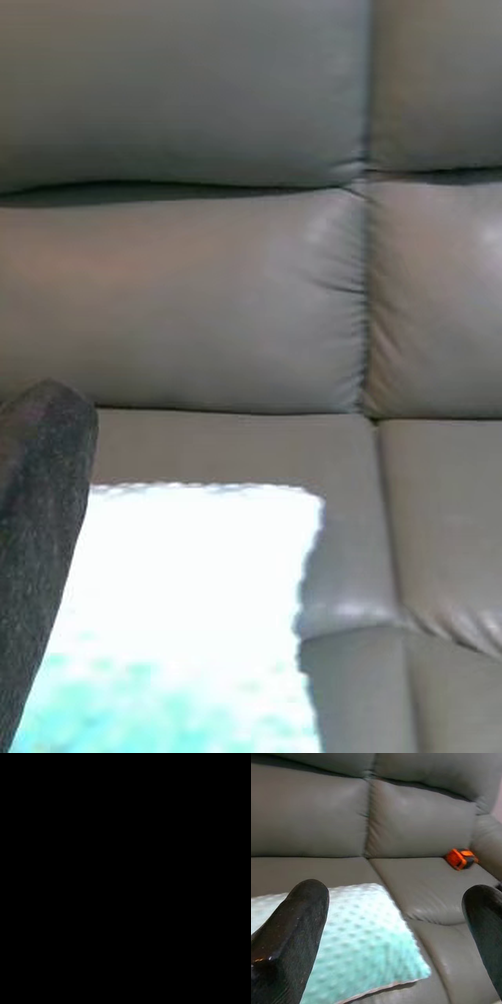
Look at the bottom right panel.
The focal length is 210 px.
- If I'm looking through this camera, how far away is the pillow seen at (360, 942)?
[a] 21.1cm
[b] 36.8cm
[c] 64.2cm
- b
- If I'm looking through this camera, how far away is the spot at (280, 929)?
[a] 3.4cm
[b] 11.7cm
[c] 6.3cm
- c
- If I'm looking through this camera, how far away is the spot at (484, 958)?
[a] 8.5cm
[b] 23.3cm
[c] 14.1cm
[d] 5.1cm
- a
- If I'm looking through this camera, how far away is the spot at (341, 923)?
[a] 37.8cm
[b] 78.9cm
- a
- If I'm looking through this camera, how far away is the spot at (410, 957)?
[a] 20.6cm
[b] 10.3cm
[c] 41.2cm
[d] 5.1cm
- c
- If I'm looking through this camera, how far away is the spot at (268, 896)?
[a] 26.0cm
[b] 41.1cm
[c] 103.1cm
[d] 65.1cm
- b
